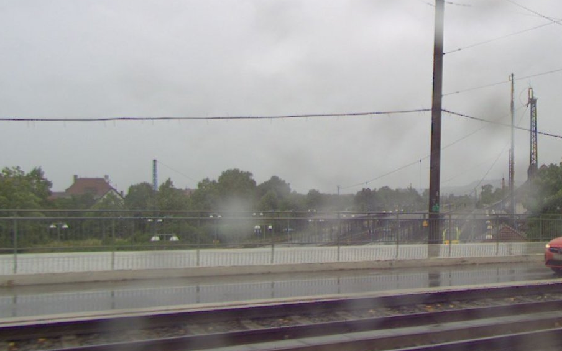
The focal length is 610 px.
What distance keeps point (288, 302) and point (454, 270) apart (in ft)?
39.5

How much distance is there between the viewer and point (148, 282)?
1547 cm

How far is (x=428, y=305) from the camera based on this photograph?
27.9 ft

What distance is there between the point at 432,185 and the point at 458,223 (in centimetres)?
194

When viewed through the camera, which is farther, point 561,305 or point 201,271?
point 201,271

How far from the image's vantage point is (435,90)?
24843mm

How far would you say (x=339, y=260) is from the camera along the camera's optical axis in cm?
1747

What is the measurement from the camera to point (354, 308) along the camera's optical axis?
832cm

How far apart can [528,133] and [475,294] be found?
4299cm

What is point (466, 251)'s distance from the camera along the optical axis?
63.4ft

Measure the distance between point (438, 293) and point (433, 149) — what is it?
1643 centimetres

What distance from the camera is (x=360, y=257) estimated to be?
58.2 ft

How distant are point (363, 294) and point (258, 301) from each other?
1.61 meters

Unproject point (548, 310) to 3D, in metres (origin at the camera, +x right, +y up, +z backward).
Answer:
(3.19, -1.55, -6.88)

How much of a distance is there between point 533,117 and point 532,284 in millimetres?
42159

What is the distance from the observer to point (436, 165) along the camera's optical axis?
24838 millimetres

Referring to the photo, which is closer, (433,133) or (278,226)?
(278,226)

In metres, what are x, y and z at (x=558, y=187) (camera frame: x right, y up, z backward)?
(16.64, -0.63, -34.73)

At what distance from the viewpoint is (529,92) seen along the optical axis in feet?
158

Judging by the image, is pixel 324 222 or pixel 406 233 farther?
pixel 406 233

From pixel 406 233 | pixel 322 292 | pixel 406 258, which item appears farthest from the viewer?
pixel 406 233

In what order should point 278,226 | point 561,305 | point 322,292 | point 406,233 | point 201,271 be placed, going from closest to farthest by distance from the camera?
point 561,305, point 322,292, point 201,271, point 278,226, point 406,233

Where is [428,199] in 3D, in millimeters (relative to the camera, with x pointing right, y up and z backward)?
(6147, -932, -24869)
